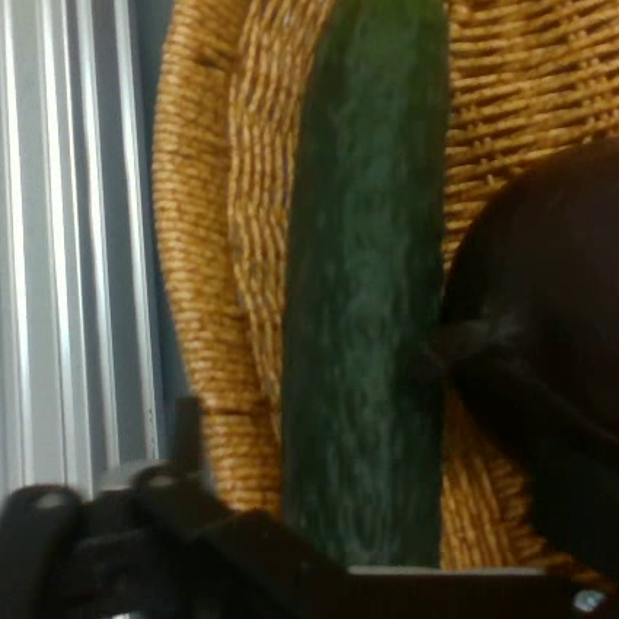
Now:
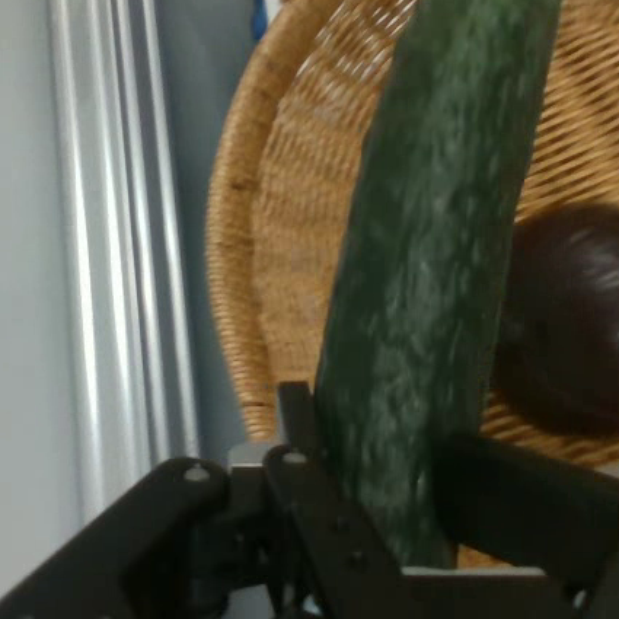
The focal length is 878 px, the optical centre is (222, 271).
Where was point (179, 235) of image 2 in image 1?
[141, 143]
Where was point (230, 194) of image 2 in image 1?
[193, 73]
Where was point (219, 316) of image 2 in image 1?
[168, 268]
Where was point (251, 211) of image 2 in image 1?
[226, 104]
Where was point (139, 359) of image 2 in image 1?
[81, 302]
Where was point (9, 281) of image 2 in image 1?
out of view
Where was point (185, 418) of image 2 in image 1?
[140, 378]
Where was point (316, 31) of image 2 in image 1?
out of view
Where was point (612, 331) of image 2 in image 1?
out of view
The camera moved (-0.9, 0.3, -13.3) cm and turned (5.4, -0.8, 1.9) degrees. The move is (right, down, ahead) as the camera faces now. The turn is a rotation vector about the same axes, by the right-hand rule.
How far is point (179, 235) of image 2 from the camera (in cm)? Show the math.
Same point in image 1: (141, 143)
Lens distortion: small
Corrected for the turn = (141, 143) rotated by (-5.4, 0.8, -1.9) degrees = (151, 229)
Parallax in x = 151 - 179 = -28 px
Pixels from centre = 151 - 222 = -71 px
Depth = (focal length * move right - pixels from centre * move ahead) / parallax = (878 * (-0.9) - (-71) * (-13.3)) / (-28) = (-790.2 - 944.3) / (-28) = -1734.5 / (-28) = 61.9 cm
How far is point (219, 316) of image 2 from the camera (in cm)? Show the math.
Same point in image 1: (168, 268)
Lens distortion: small
Corrected for the turn = (168, 268) rotated by (-5.4, 0.8, -1.9) degrees = (181, 353)
Parallax in x = 181 - 219 = -38 px
Pixels from centre = 181 - 222 = -41 px
Depth = (focal length * move right - pixels from centre * move ahead) / parallax = (878 * (-0.9) - (-41) * (-13.3)) / (-38) = (-790.2 - 545.3) / (-38) = -1335.5 / (-38) = 35.1 cm
